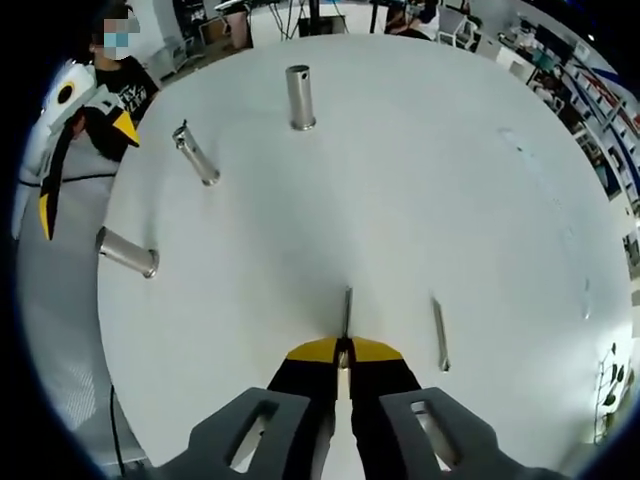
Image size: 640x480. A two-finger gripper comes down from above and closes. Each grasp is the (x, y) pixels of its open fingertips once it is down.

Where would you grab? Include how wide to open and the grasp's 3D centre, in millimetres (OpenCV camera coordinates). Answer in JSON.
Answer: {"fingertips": [[179, 171], [213, 142]], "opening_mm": 37, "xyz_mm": [-111, -72, 136]}

